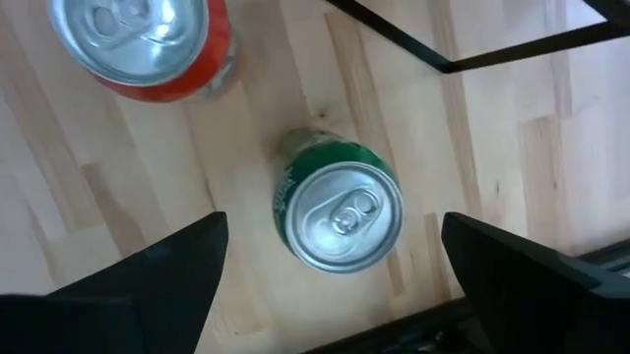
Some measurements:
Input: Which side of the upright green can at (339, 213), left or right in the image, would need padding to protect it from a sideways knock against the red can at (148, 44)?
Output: Left.
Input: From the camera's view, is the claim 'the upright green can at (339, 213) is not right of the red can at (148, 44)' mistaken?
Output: Yes.
